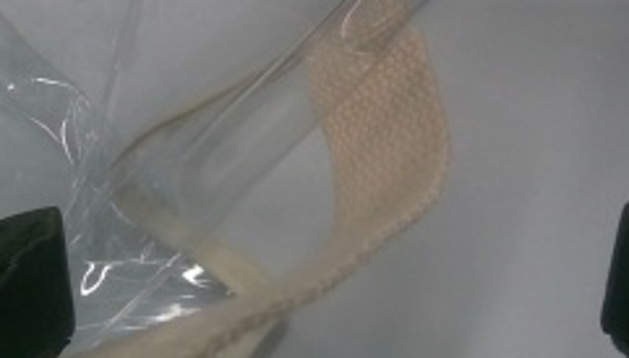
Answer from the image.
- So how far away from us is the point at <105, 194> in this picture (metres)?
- 0.196 meters.
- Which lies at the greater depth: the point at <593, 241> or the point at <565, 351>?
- The point at <593, 241>.
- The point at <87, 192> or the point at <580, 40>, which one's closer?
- The point at <87, 192>.
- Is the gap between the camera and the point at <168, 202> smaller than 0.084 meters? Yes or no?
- No.
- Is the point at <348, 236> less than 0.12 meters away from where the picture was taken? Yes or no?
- No.
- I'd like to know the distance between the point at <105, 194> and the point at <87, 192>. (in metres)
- 0.007 meters.
